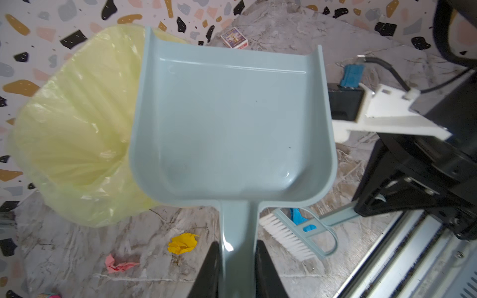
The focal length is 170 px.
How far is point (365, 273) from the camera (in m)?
0.303
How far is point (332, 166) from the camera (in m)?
0.101
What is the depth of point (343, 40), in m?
0.493
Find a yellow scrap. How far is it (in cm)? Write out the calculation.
Position in the image: (182, 243)
Endpoints: (180, 235), (186, 252)
Size in pixels = √((186 − 180)² + (252 − 235)²) = 18 px
True size ≈ 3.9 cm
Depth = focal length × true size / size in pixels = 170 × 3.9 / 18 = 36.8 cm
